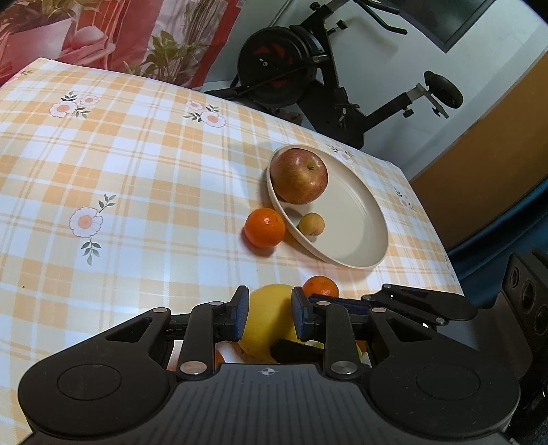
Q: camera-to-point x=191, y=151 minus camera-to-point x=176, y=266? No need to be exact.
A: Around 3 inches, I think.
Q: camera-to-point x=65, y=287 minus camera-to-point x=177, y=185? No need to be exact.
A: Around -4 inches, I think.
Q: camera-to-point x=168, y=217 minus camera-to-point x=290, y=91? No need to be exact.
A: Around -38 inches, I think.
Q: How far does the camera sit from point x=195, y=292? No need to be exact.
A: About 8 inches.
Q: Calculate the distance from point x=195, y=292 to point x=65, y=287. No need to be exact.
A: Straight line: 4 inches.
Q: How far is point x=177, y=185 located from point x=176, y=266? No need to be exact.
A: I'd say 3 inches.
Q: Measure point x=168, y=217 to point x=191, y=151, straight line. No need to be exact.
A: Estimated: 4 inches.
